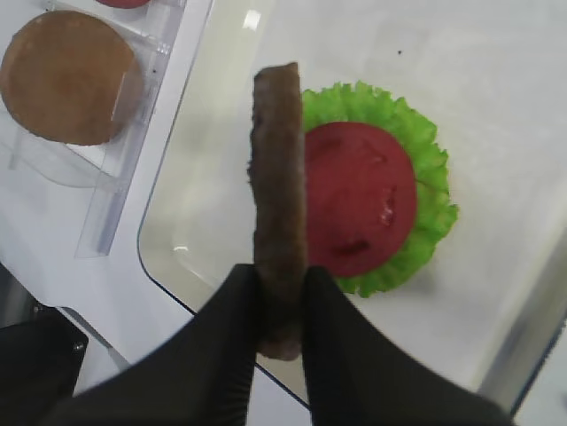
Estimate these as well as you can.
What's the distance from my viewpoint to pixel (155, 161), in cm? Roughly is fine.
34 cm.
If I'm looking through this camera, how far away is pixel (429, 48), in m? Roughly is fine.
I'd say 0.24 m.
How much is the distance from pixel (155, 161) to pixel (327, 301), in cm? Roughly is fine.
Roughly 27 cm in a straight line.
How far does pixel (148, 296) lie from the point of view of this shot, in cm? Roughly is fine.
It's roughly 35 cm from the lens.
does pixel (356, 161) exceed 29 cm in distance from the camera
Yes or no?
No
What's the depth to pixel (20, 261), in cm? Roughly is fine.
It's about 43 cm away.
